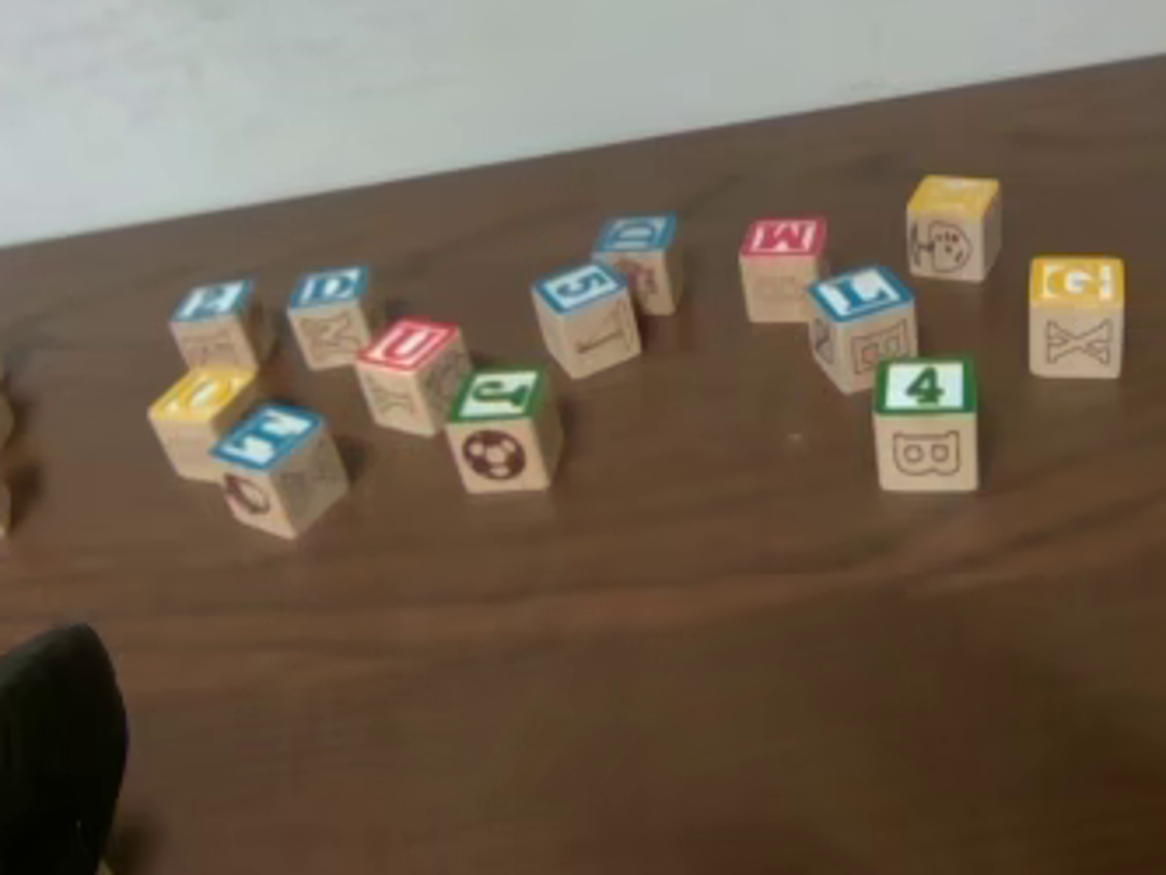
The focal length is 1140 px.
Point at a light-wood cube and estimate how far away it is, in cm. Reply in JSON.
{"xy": [1076, 344], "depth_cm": 38.0}
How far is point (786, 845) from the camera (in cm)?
26.0
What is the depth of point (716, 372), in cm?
42.3
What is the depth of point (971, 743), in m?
0.275
